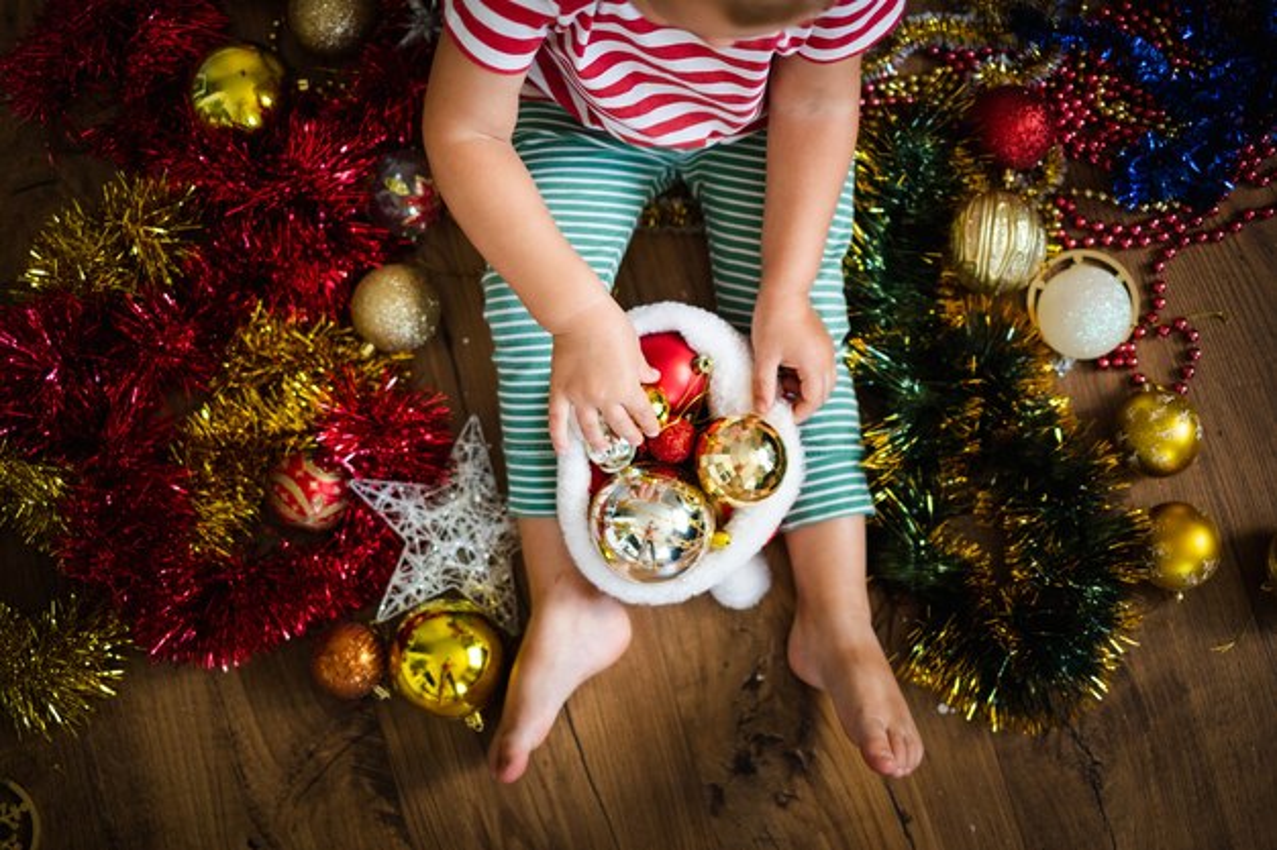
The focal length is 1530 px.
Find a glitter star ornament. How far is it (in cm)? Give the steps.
Position in the image: (449, 535)
Endpoints: (466, 422), (502, 628)
Size in the image = √((502 - 466)² + (628 - 422)²) = 209 px
Physical size ≈ 14.7 cm
Distance = focal length × physical size / size in the image = 1530 × 14.7 / 209 = 107.6 cm
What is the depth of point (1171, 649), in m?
1.08
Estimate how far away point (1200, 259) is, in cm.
110.3
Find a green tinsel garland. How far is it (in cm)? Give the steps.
Position in the image: (976, 455)
Endpoints: (884, 113), (1055, 724)
Size in the image = √((1055 - 884)² + (724 - 113)²) = 634 px
Physical size ≈ 43.5 cm
Distance = focal length × physical size / size in the image = 1530 × 43.5 / 634 = 105.0 cm
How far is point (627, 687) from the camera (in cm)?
108.6
